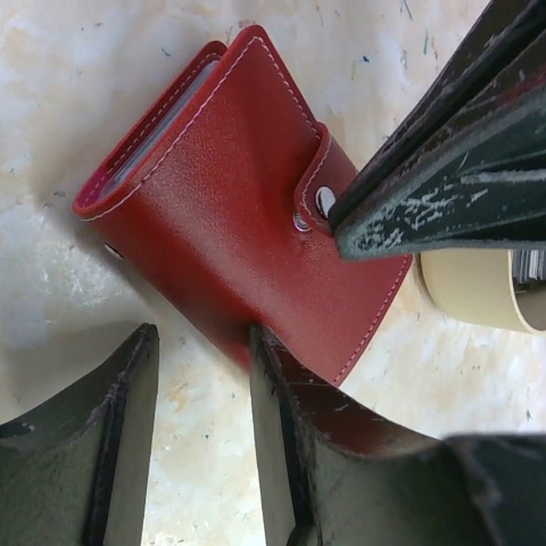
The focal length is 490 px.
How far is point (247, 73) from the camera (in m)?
0.129
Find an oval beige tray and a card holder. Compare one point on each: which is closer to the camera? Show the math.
Oval beige tray: pixel (465, 273), depth ≈ 20.5 cm
Card holder: pixel (212, 188), depth ≈ 13.0 cm
Compare the depths: 13.0 < 20.5
Closer to the camera: card holder
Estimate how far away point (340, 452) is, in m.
0.055
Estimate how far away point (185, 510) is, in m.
0.167
